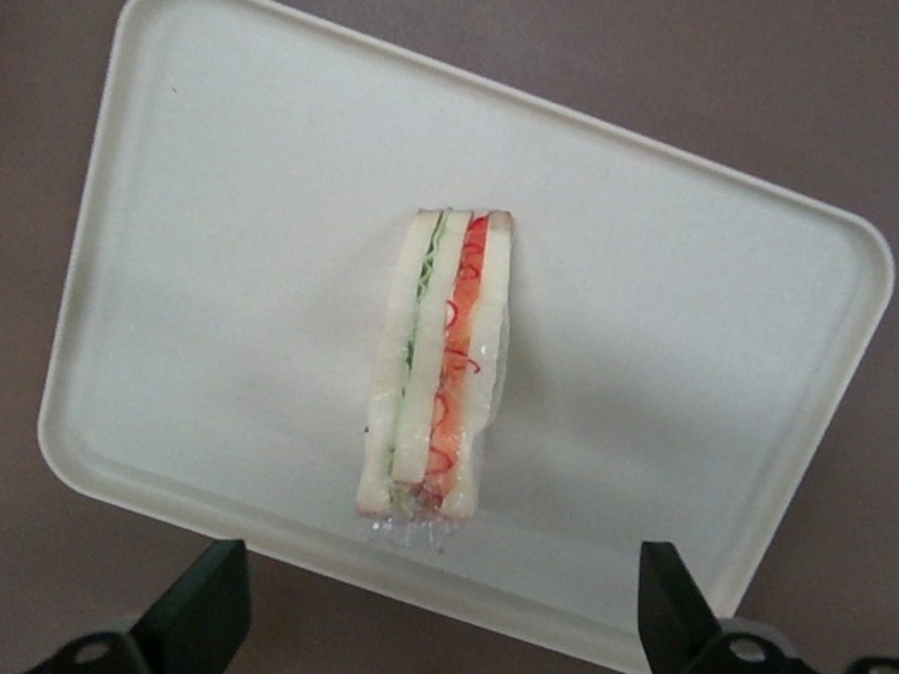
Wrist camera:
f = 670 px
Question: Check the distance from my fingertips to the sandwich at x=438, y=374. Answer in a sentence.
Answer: Measured from the fingertips, the sandwich at x=438, y=374 is 118 mm away.

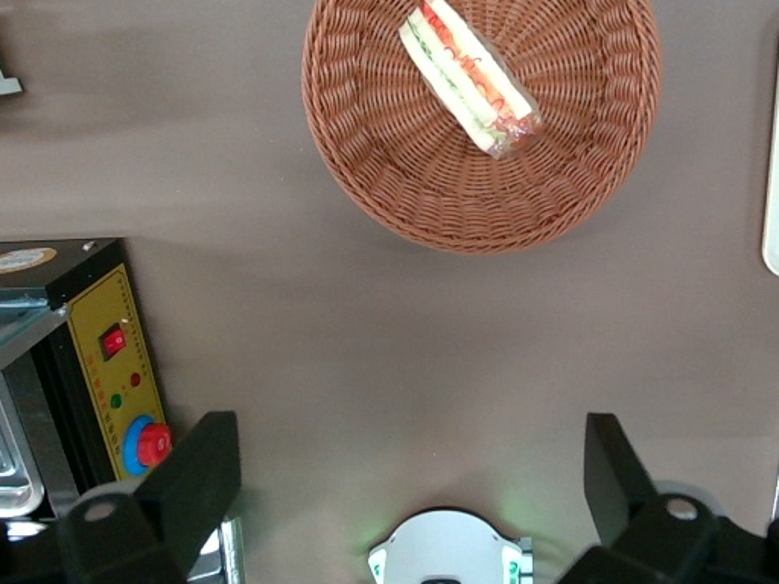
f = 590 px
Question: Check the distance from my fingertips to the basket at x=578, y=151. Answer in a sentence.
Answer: Measured from the fingertips, the basket at x=578, y=151 is 414 mm away.

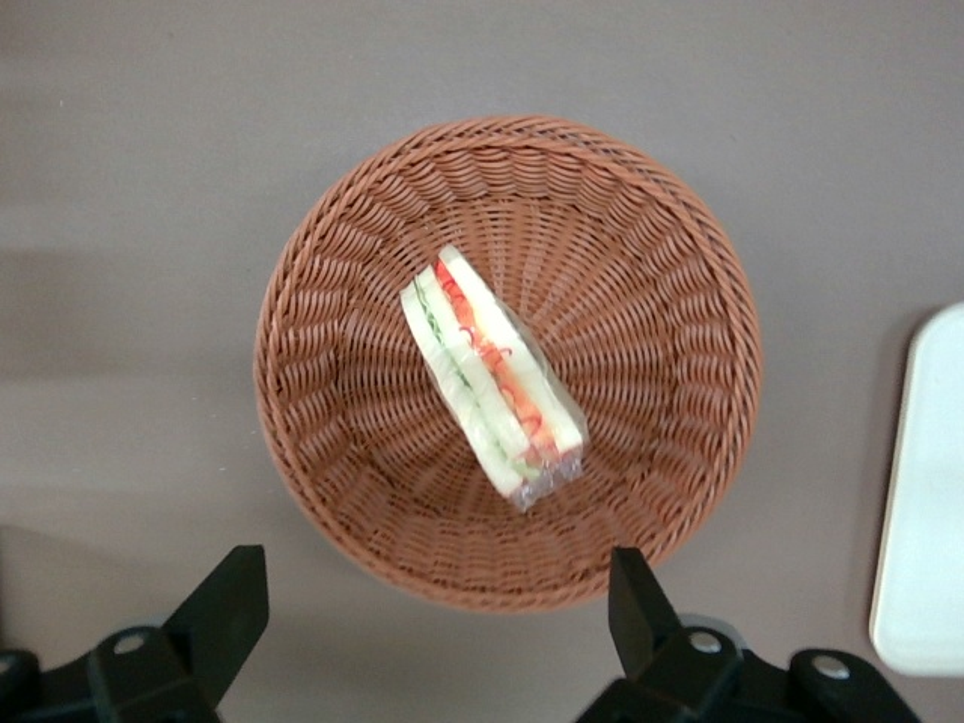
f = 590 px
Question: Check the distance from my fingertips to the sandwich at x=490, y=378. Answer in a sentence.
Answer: Measured from the fingertips, the sandwich at x=490, y=378 is 134 mm away.

